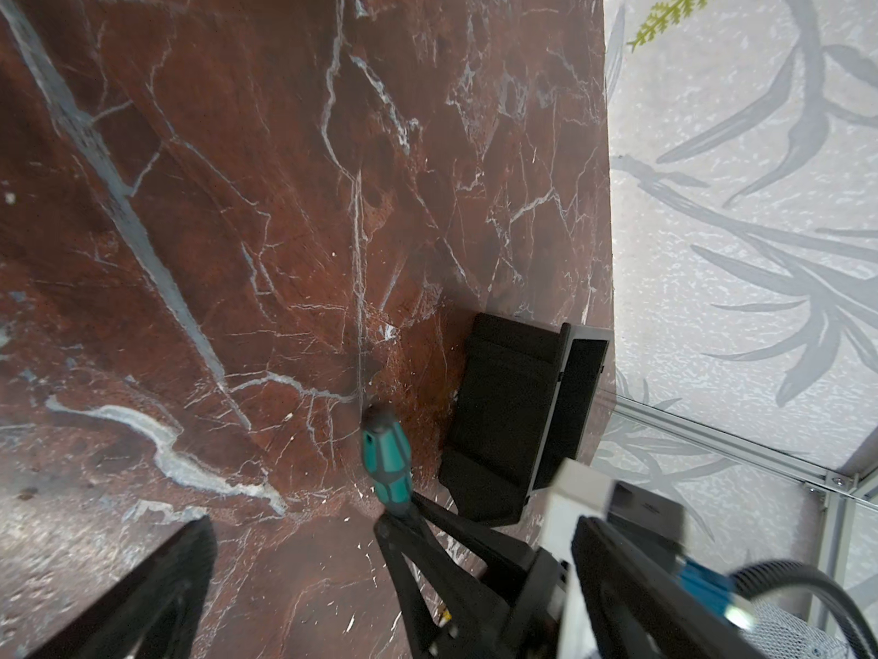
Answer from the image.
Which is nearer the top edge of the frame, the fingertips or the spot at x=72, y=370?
The spot at x=72, y=370.
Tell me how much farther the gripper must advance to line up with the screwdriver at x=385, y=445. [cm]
9.1 centimetres.
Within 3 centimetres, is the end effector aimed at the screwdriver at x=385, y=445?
No.
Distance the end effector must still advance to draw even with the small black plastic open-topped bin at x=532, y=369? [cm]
16.8 centimetres.
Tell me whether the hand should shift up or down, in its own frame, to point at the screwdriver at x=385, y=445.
Down.
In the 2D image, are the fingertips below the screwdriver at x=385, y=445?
Yes.
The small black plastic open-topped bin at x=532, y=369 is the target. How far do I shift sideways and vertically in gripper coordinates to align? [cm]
10.5 centimetres to the right, 6.0 centimetres down.
